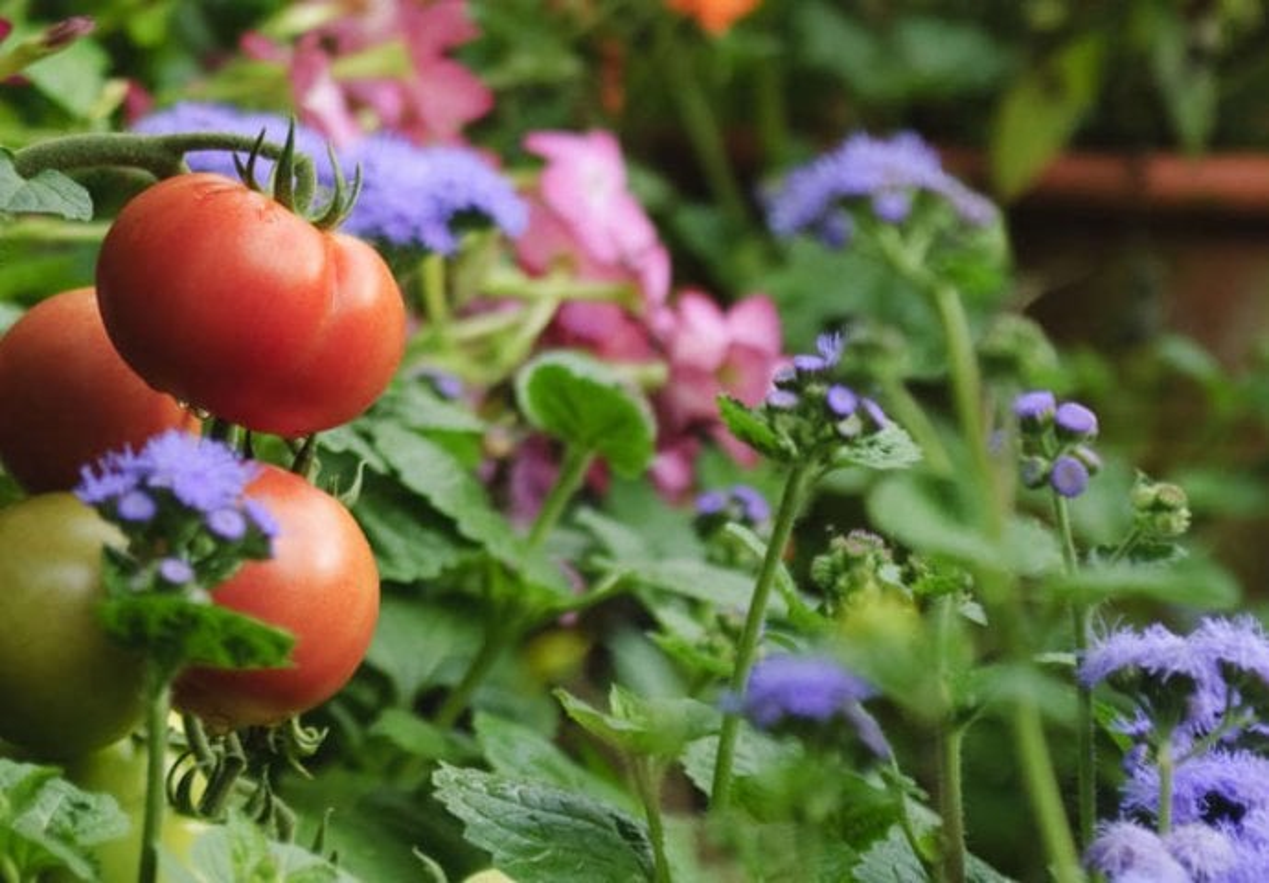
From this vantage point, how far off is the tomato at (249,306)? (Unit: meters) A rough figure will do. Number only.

0.64

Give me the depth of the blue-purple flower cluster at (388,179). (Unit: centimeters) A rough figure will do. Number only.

80

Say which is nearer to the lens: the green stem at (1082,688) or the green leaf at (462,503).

green stem

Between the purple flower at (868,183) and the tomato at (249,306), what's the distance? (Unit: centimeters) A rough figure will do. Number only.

17

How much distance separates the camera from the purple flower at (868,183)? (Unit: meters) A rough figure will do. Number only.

0.73

